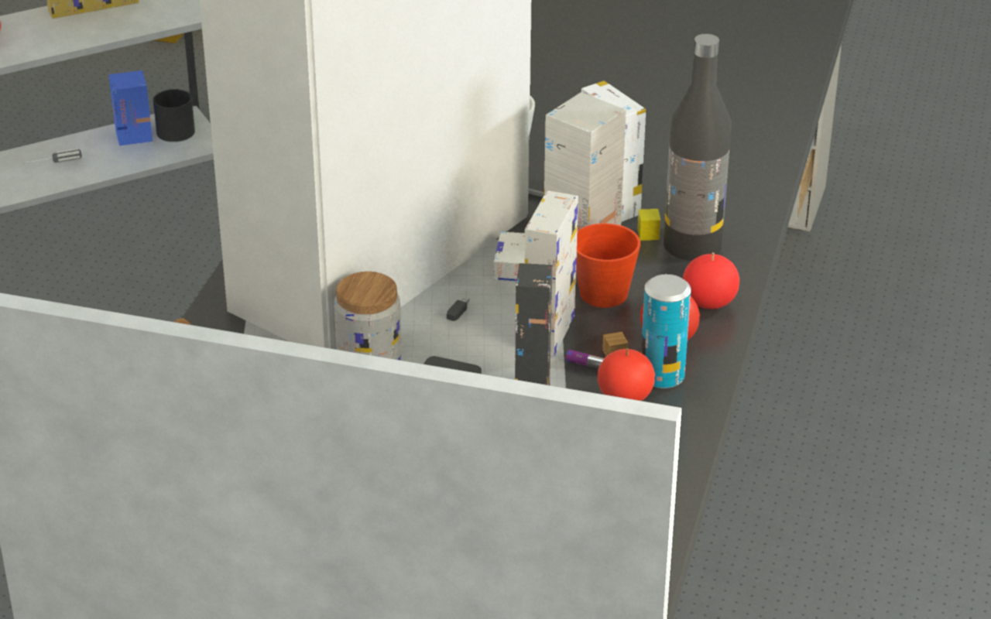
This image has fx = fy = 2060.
Depth to the cup at pixel (x=605, y=263), please. Roughly is fine.
252 centimeters from the camera.

If I drew a straight line from the box at pixel (x=533, y=323) to the cup at pixel (x=605, y=263), how long would it be? Roughly is fine.
About 22 centimeters, straight-line.

How far off is the box at pixel (x=533, y=323) from whoever took this picture? Roughly is fine.
The box at pixel (x=533, y=323) sits about 233 centimeters away.

